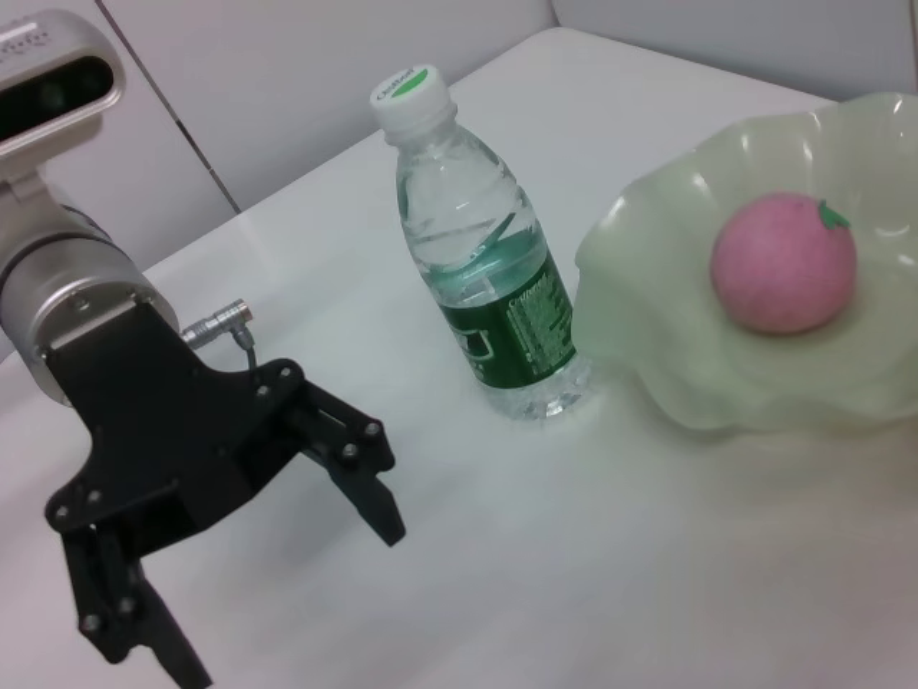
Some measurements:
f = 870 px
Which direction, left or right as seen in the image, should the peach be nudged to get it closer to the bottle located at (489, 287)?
left

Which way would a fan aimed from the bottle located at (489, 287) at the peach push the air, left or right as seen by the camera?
right

